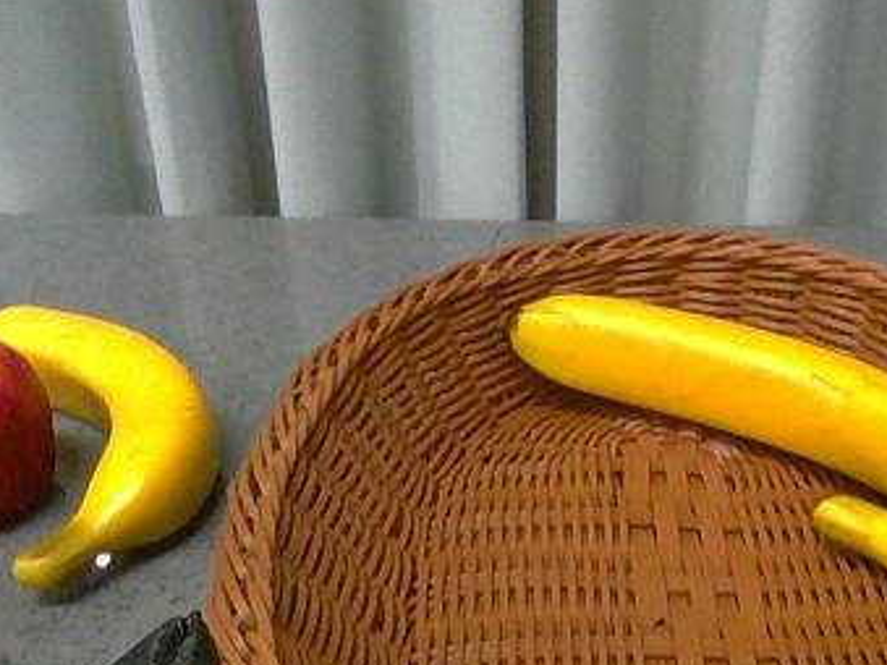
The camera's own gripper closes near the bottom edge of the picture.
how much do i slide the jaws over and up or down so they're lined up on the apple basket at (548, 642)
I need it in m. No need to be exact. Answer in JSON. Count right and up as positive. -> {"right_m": 0.00, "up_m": -0.14}
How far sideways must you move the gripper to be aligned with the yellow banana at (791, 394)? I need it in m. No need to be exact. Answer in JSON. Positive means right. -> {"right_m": 0.08}
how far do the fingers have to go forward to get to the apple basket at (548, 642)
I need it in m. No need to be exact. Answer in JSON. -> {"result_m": 0.15}
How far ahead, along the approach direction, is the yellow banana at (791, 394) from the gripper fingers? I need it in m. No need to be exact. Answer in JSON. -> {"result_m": 0.24}
